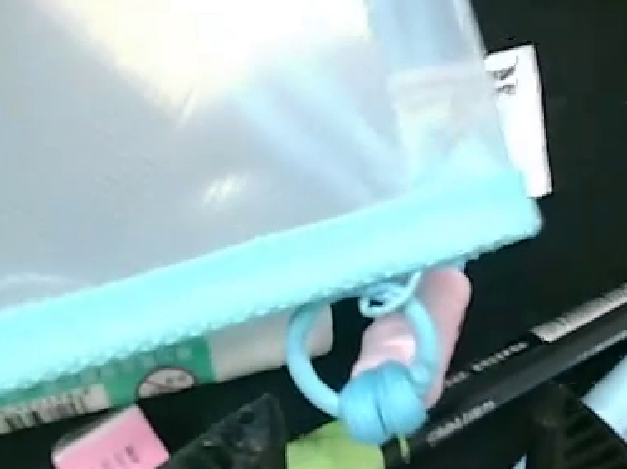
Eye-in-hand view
- Please tell me how long the white tag at (518, 96) is.
- Approx. 3.2 cm
- Give a pixel on a pink eraser, and its distance along the optical axis in cm.
- (110, 464), 12.3 cm
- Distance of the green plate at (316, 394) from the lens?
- I can't spot any green plate.
